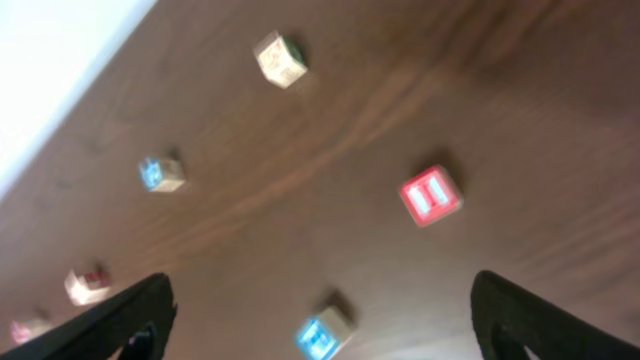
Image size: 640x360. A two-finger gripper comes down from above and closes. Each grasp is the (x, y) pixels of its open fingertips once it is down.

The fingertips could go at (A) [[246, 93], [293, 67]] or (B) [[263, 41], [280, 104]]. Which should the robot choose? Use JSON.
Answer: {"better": "B", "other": "finger_hits_object"}

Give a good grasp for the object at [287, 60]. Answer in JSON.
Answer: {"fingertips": [[268, 91], [300, 32]]}

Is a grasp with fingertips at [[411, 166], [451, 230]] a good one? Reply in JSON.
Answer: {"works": true}

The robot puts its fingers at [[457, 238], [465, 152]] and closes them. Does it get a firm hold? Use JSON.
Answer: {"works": false, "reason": "slips"}

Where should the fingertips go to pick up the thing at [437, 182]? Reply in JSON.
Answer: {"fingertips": [[404, 213], [466, 177]]}

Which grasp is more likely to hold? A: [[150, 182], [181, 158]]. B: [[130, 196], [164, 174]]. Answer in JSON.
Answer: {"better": "A", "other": "finger_hits_object"}

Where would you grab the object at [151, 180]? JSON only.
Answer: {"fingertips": [[164, 146], [175, 198]]}

